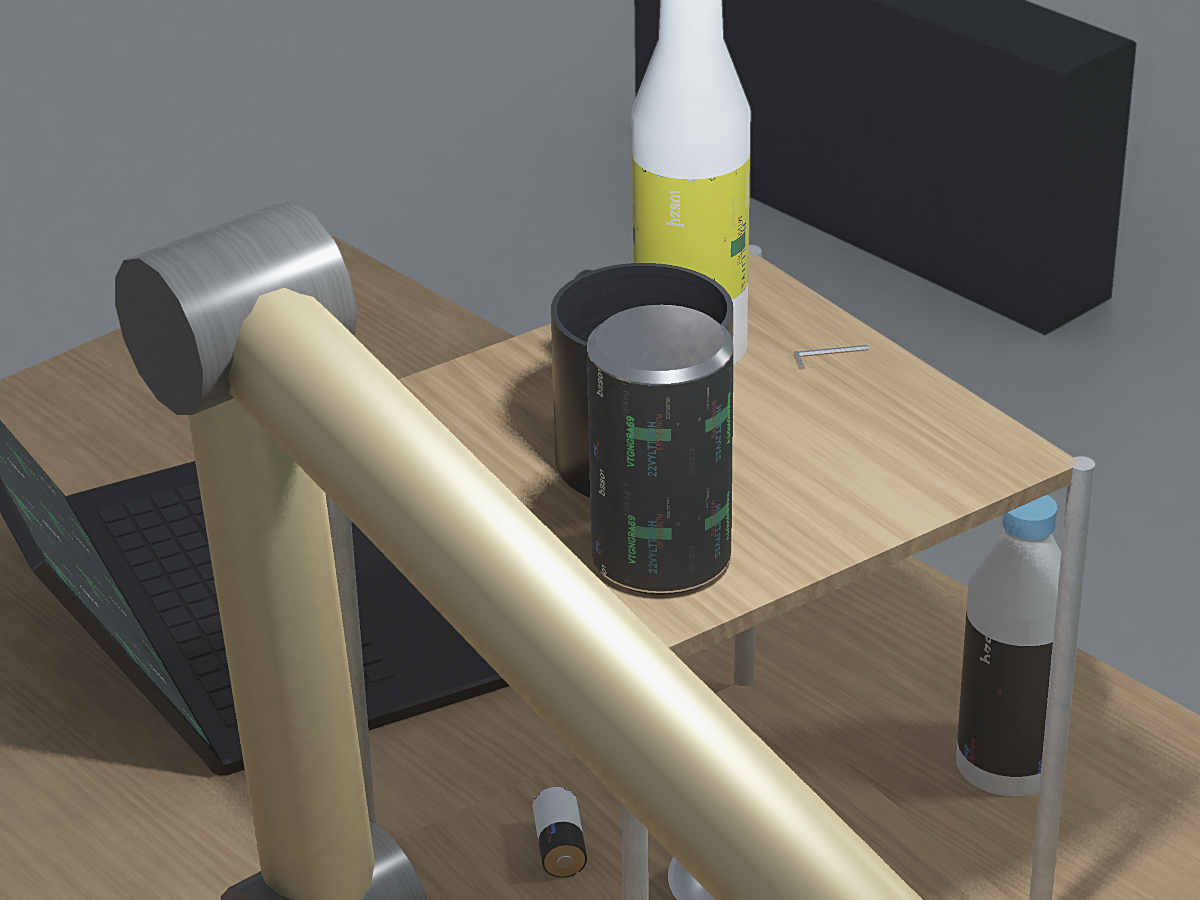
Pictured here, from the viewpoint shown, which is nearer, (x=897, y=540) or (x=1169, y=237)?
(x=897, y=540)

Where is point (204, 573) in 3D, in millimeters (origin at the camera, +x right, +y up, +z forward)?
(-262, -82, 1808)

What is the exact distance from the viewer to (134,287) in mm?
1102

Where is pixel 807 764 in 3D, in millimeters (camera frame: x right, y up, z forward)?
(125, -189, 1638)

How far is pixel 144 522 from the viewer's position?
6.098ft

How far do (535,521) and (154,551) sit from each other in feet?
2.767

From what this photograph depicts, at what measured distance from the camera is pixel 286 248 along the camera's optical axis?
1102 millimetres

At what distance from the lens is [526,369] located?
143.6 cm

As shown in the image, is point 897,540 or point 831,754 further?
point 831,754

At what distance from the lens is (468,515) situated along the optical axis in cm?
102.5

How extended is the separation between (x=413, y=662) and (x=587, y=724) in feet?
2.463

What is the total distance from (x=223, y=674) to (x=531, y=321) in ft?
7.155

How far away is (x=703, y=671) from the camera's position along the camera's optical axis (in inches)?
68.17

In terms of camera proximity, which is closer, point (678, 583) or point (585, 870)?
point (678, 583)

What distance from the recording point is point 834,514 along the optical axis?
4.329 ft

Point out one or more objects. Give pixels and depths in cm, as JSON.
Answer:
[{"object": "battery", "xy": [559, 832], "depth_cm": 155.2}, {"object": "can", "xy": [660, 448], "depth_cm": 121.8}]

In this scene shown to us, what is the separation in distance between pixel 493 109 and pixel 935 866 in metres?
3.005

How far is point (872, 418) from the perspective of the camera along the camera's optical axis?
139.0 cm
